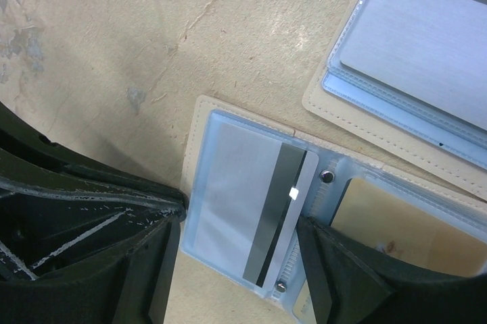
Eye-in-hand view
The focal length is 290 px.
Input: Work out how far the gripper fingertips are from the tan card holder seen at (196, 128). (Unit: inches) Digits only.
Output: 2.8
Input: Work out how far the gripper fingertips are from the gold card seen at (412, 229). (Unit: inches) Digits only.
Output: 3.2
